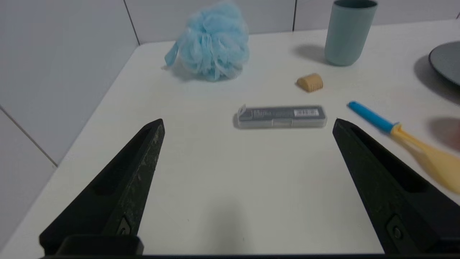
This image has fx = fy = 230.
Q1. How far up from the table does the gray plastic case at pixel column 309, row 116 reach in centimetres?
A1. ~1.7 centimeters

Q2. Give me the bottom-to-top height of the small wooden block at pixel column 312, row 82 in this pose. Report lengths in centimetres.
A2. ~1.8 centimeters

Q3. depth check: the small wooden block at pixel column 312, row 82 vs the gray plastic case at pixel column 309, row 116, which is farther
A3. the small wooden block

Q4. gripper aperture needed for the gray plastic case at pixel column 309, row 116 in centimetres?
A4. ~3.2 centimeters

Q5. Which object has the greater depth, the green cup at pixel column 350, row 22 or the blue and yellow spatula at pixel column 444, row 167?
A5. the green cup

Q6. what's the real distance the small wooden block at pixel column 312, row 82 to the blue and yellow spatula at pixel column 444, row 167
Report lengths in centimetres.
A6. ~20.2 centimeters

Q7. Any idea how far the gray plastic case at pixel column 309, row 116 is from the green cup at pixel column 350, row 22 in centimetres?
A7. ~19.0 centimeters

